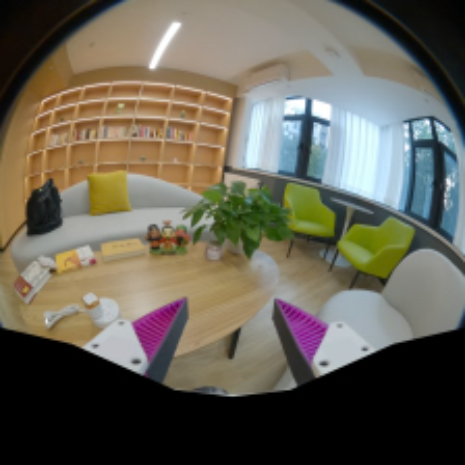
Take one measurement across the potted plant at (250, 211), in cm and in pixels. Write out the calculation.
Physical size ≈ 27.2 cm
Opposite edges: (220, 242), (269, 193)
Apparent size = √((269 - 220)² + (242 - 193)²) = 69 px
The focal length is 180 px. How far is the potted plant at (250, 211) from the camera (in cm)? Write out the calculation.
Distance from the camera = focal length · physical size / apparent size = 180 · 27.2 / 69 = 71.0 cm
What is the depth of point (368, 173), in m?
2.286
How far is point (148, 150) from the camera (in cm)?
255.8
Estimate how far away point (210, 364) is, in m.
0.711
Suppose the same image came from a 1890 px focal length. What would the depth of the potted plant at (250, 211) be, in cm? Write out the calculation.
Distance from the camera = focal length · physical size / apparent size = 1890 · 27.2 / 69 = 745.0 cm
